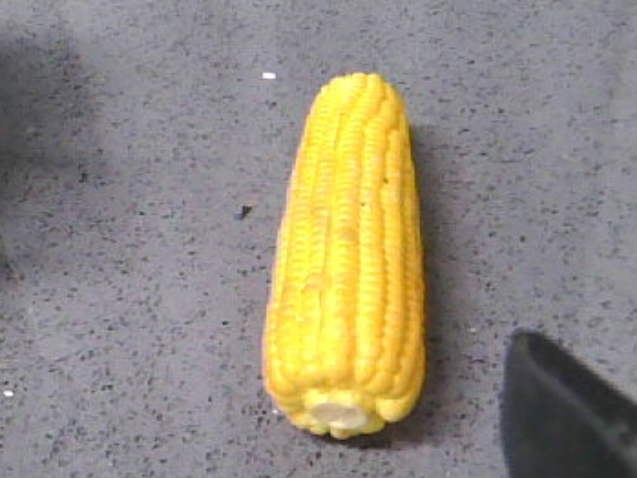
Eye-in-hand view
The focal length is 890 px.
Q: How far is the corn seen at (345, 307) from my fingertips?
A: It measures 163 millimetres.
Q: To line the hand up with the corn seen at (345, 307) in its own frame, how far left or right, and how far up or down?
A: Shift 37 millimetres to the right and 70 millimetres down.
